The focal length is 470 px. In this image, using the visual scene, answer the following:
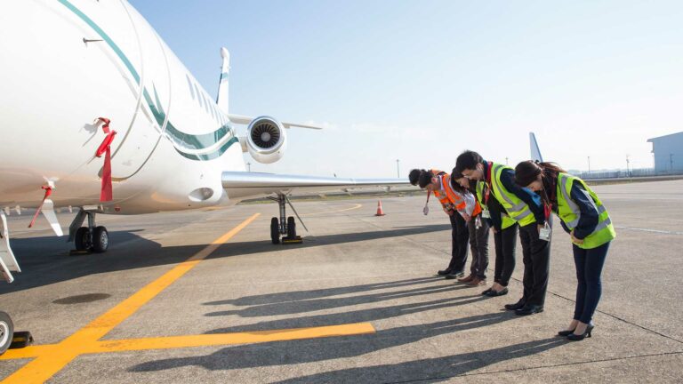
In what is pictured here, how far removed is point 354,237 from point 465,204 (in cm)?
616

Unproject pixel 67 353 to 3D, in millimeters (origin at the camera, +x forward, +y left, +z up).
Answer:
(4117, 2400, -1412)

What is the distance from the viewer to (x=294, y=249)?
35.4ft

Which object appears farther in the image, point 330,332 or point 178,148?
point 178,148

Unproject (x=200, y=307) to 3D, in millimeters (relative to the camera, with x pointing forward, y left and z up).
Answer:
(5617, 1682, -1374)

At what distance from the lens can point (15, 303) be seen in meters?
6.18

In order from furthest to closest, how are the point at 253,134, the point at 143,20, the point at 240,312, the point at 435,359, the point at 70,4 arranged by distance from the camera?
the point at 253,134
the point at 143,20
the point at 240,312
the point at 70,4
the point at 435,359

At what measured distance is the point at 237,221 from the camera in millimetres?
21328

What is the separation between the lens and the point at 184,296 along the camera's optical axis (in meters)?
6.23

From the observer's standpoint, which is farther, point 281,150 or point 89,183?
point 281,150

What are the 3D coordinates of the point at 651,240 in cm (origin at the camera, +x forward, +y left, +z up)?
(959, -632, -99)

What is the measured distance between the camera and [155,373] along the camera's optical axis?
3596 mm

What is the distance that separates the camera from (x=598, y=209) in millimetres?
4164

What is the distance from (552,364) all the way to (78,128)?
184 inches

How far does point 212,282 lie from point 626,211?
16.1 meters

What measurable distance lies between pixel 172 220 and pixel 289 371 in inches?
882

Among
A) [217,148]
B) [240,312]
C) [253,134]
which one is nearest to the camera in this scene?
[240,312]

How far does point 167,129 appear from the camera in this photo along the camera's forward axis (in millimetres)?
6922

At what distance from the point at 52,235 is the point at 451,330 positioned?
17.9 metres

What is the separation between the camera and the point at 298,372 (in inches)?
139

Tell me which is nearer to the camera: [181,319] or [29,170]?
[29,170]

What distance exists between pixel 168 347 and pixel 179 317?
101 centimetres

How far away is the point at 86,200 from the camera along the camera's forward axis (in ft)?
20.3
